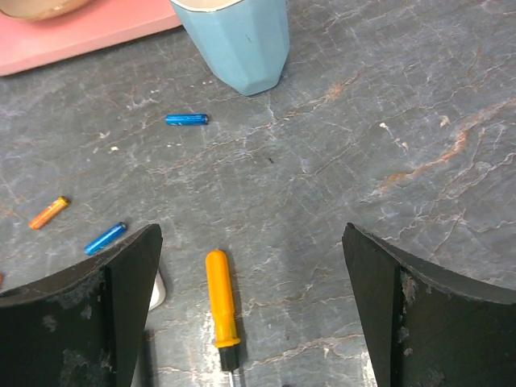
(1) Along the tool's pointing axis, how far past the tip is the orange battery at (56, 207)?
Solution: 4.3 inches
(2) the screwdriver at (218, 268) less than 2.7 inches from the end effector fingertips
Write 1 for yes and 0 for no.
Solution: 0
(3) Is the orange battery at (56, 207) leftward or rightward of the gripper?
Solution: left
